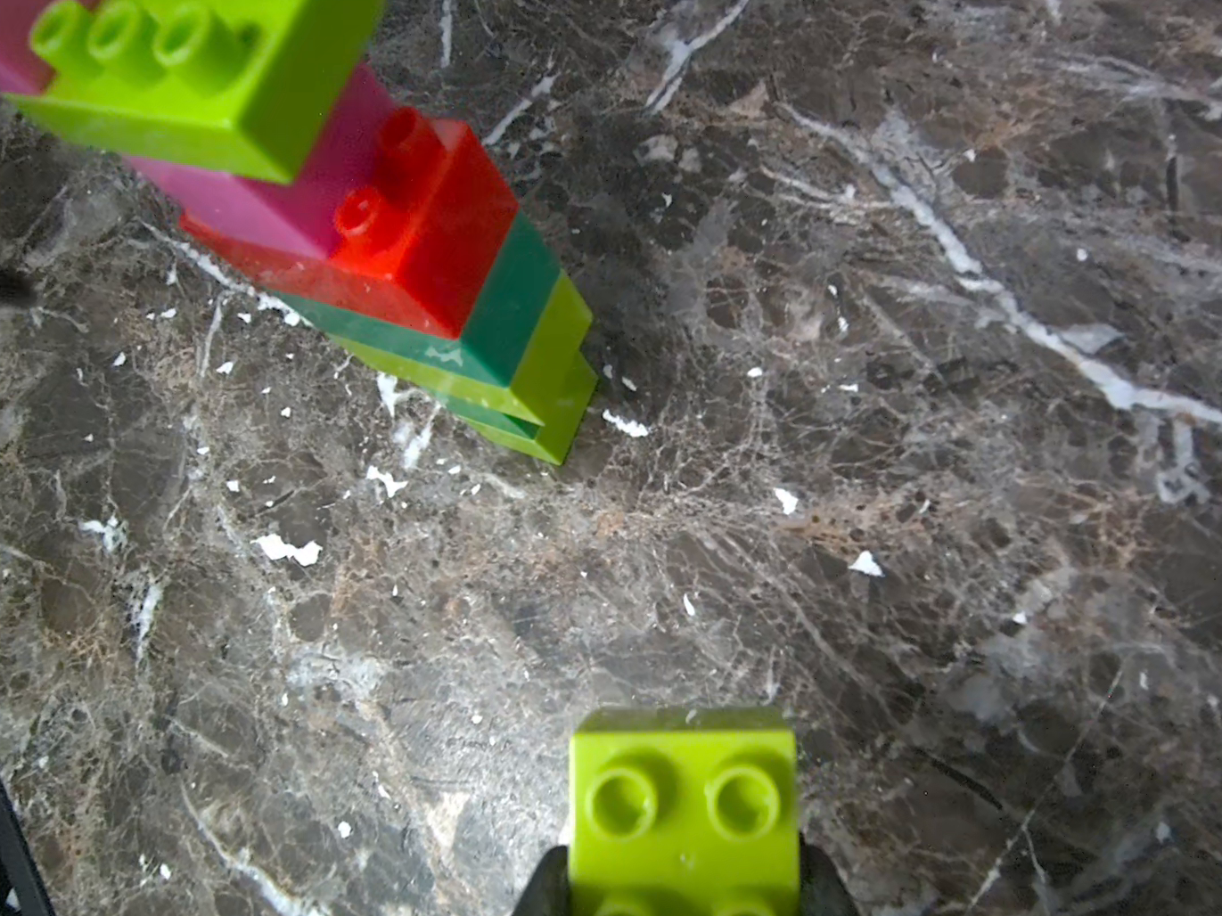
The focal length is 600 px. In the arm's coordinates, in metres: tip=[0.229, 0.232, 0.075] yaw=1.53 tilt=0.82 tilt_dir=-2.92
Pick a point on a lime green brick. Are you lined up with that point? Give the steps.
Lime green brick: pixel (685, 811)
Spot straight below the gripper: (682, 870)
Gap right in the picture: about 0.005 m
Gap up in the picture: about 0.010 m
Picture right, in the arm's axes = (cos(yaw), sin(yaw)) = (cos(1.53), sin(1.53)) = (0.041, 0.999)
Picture up, in the arm's axes = (-sin(yaw), cos(yaw)) = (-0.999, 0.041)
Move = gap right * picture right + gap up * picture up = 0.005 * (0.041, 0.999) + 0.010 * (-0.999, 0.041) = (-0.010, 0.005) m
Target = tip + move = (0.229, 0.232) + (-0.010, 0.005) = (0.219, 0.237) m
Length of the move = sqrt((-0.010)^2 + 0.005^2) = 0.011 m
Lined up (within 0.02 m)? 0.011 < 0.02, so yes
